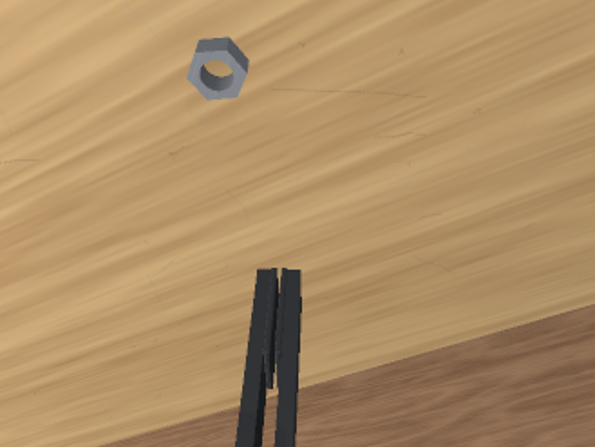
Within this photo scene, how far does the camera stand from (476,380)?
0.430m

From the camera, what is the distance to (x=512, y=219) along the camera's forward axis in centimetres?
21.9

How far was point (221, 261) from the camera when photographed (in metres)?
0.238

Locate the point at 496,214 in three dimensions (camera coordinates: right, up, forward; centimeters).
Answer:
(8.2, 0.4, 21.7)

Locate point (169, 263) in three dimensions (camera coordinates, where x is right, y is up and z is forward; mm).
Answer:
(-55, -17, 239)

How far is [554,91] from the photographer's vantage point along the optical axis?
0.577 feet

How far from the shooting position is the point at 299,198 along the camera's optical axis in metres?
0.211

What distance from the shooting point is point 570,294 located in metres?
0.255

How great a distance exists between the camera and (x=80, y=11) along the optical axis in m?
0.160

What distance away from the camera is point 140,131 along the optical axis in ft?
0.622
